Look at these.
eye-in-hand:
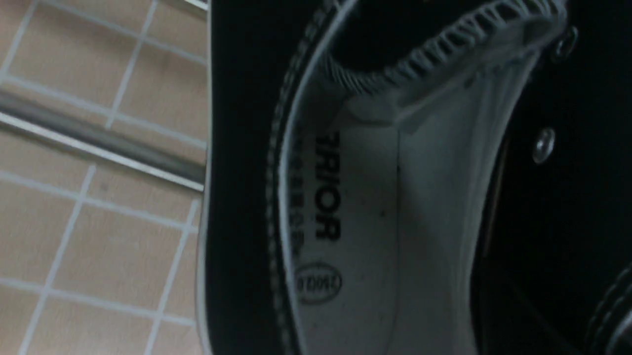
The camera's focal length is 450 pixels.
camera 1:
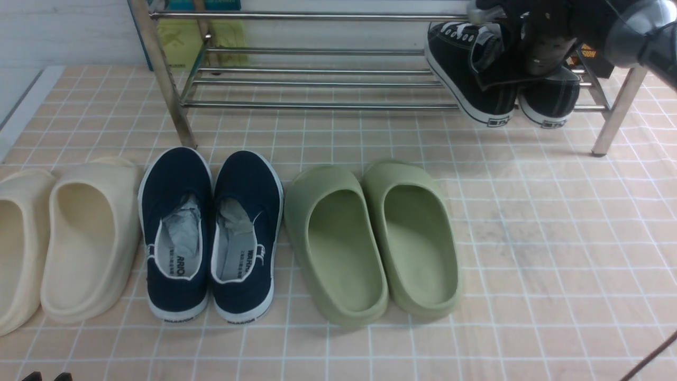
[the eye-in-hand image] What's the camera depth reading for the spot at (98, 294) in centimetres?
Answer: 20.3 cm
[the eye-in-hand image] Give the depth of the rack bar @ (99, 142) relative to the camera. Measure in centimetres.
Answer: 21.4 cm
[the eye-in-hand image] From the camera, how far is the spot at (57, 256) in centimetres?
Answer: 20.0 cm
